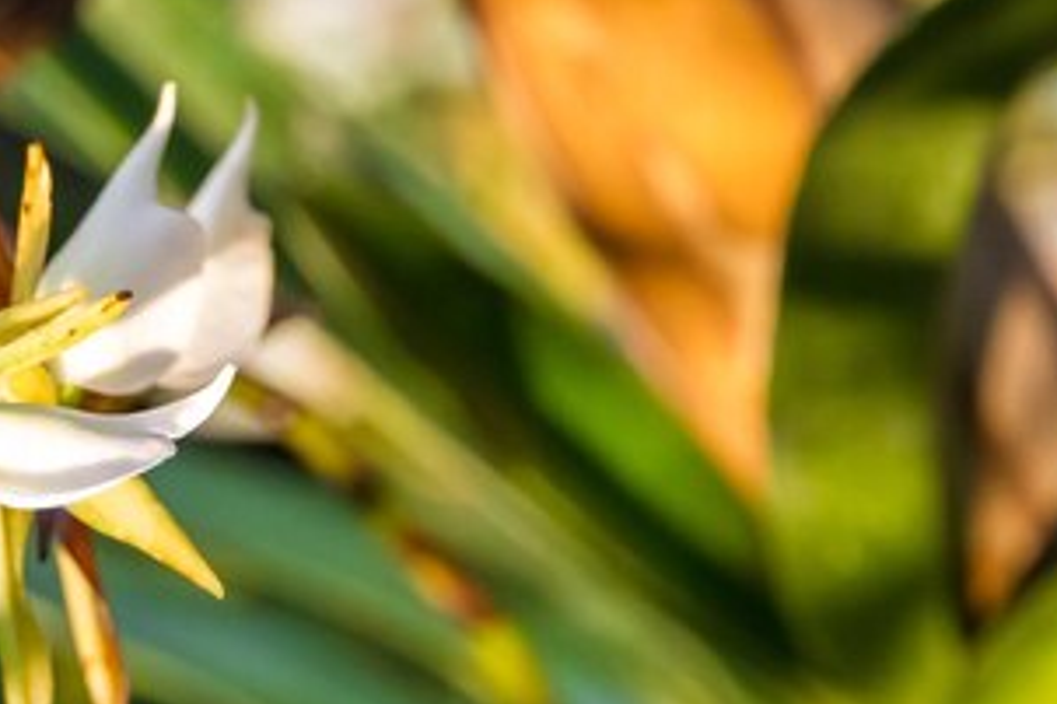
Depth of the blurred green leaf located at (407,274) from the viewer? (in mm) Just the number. 509
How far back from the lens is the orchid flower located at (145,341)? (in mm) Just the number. 348
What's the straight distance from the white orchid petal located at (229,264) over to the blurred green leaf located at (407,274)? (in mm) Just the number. 153
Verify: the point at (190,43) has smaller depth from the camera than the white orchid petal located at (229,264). no
